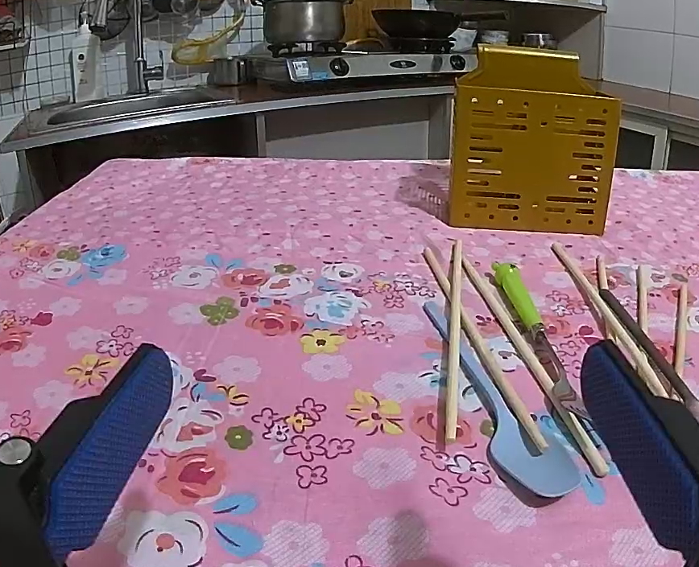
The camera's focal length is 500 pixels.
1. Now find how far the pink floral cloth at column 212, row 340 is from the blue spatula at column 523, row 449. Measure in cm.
Straight line: 18.7 cm.
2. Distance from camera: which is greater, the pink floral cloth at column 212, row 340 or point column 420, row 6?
That's point column 420, row 6.
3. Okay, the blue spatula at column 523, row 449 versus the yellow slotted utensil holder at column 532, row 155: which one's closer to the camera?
The blue spatula, I think.
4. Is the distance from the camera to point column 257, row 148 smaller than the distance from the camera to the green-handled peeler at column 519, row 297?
no
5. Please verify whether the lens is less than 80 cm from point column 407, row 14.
no
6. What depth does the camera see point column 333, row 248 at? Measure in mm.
That's 407 mm.
